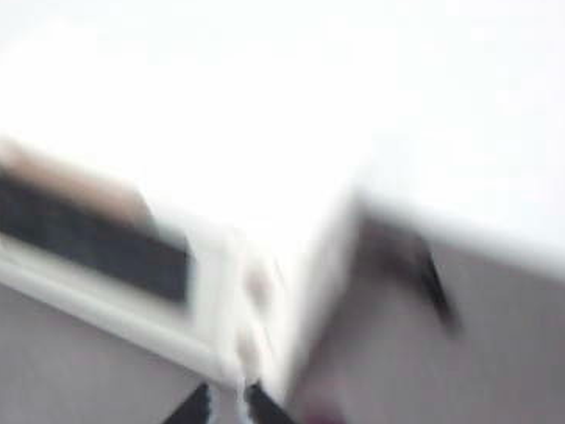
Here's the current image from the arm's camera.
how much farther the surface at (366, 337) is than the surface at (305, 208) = 7 inches
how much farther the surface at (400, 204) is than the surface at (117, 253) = 13 inches
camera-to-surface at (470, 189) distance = 36 inches
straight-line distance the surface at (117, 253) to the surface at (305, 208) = 7 inches
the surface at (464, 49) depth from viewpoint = 32 inches
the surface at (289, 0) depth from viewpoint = 33 inches
